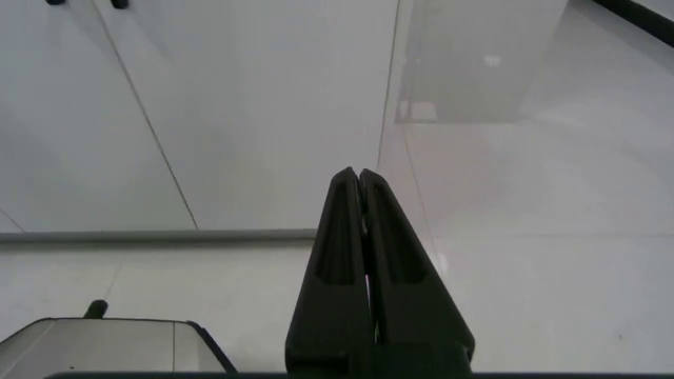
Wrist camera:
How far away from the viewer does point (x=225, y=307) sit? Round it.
Around 30 in.
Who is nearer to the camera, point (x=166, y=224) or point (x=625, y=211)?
The closer one is point (x=166, y=224).
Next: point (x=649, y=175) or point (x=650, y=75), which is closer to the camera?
Point (x=649, y=175) is nearer.
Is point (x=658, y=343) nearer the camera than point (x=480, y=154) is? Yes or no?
Yes
